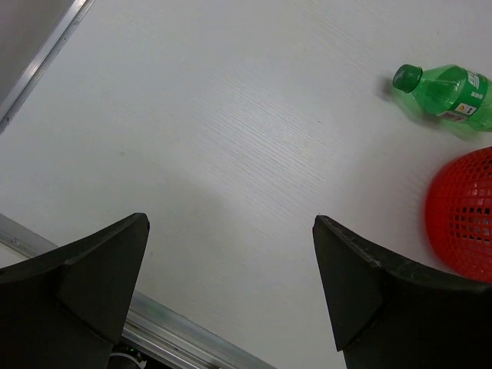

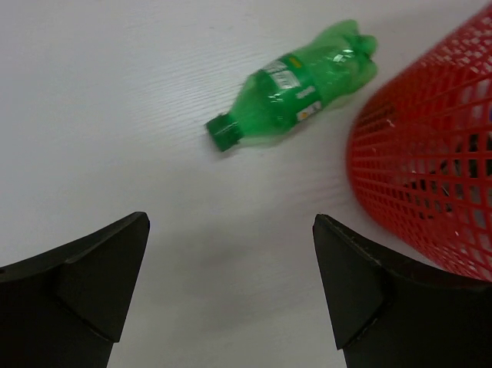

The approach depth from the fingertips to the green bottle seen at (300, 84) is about 134 mm.
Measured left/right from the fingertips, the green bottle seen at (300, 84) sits 52 mm right.
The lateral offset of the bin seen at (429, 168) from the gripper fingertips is 110 mm right.
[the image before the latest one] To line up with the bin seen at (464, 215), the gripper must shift right.
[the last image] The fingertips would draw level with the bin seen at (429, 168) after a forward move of 32 mm.
